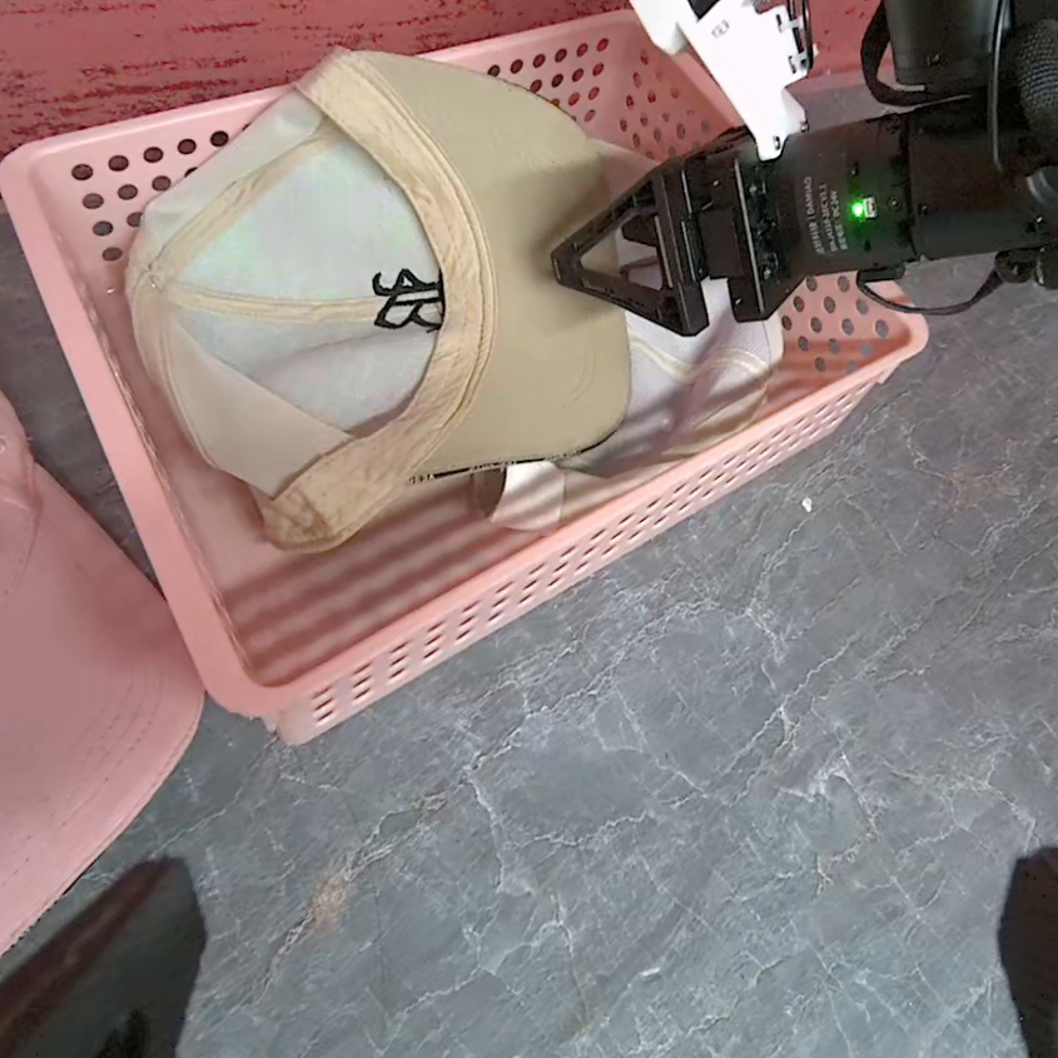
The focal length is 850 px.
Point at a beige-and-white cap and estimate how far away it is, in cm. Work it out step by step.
Position in the image: (363, 336)
Edges: (150, 369), (599, 199)
Size in pixels = √((599 - 150)² + (369 - 199)²) = 480 px
Physical size ≈ 22.2 cm
Depth = focal length · physical size / size in pixels = 850 · 22.2 / 480 = 39.3 cm
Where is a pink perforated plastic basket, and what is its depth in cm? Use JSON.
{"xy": [647, 100], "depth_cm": 50.9}
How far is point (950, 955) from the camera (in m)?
0.34
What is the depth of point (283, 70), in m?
0.48
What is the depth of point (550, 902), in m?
0.32
